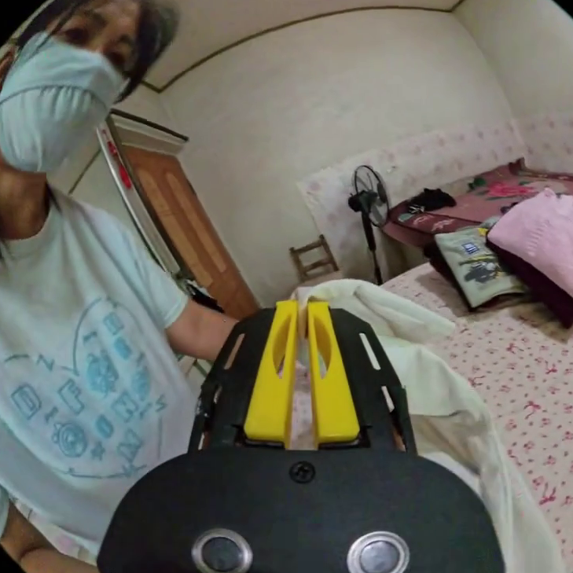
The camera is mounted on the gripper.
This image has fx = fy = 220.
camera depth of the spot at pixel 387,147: 1.325 meters
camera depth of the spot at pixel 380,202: 1.239 meters
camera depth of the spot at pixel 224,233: 1.644 meters
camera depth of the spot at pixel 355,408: 0.061 meters
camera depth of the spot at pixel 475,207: 0.966 meters
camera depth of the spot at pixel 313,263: 1.683 meters
